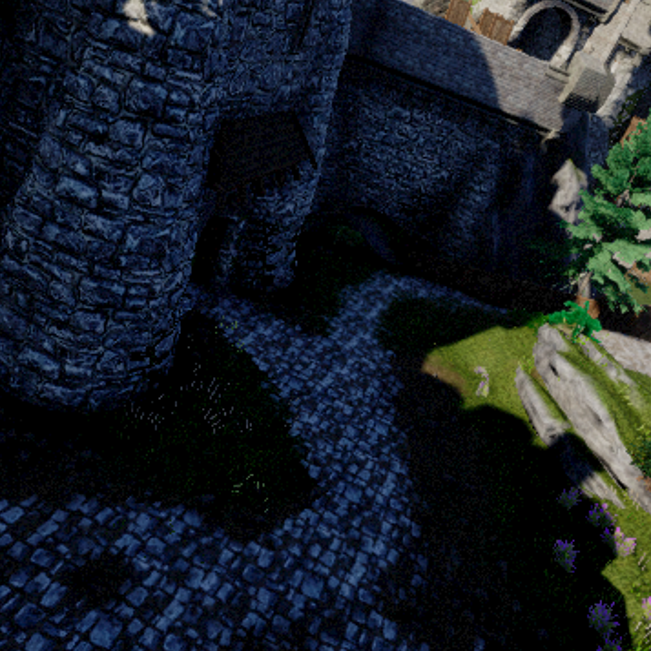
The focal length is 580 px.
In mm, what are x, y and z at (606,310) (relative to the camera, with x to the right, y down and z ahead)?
(12763, -813, 26424)

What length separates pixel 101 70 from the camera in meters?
10.6

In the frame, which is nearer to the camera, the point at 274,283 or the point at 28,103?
the point at 28,103

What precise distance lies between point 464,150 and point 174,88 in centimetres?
1981

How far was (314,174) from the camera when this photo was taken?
65.8 ft

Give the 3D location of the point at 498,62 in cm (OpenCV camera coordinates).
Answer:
(769, -1176, 2481)

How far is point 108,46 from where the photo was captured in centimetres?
1046

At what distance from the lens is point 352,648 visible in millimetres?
11413

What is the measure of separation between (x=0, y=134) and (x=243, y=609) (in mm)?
10823

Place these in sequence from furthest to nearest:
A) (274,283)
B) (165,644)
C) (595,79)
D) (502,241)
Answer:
1. (502,241)
2. (595,79)
3. (274,283)
4. (165,644)

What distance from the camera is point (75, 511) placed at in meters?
11.7

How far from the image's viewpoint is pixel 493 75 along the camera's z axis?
2511 cm

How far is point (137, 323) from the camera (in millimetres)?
13121

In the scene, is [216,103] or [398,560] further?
[398,560]

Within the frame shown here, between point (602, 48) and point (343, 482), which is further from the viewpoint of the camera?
point (602, 48)

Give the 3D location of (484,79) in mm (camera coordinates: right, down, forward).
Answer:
(7117, -11149, 25141)

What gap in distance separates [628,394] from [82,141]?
17.2 meters

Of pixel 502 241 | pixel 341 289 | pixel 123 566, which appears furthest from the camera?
pixel 502 241

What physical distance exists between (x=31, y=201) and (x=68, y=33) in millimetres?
3389

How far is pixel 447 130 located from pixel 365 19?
6.82 metres

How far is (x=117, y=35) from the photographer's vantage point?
10.3 m

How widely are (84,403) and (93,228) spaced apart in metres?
4.24

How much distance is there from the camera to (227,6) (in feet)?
34.9
